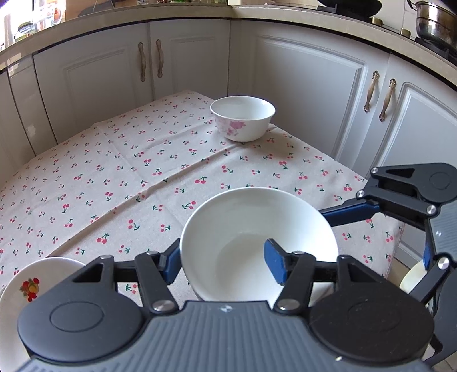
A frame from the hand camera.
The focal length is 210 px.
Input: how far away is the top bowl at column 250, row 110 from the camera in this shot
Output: About 38.4 cm
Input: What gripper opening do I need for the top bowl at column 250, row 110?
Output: About 8.8 cm
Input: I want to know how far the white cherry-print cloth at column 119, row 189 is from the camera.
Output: About 27.6 cm
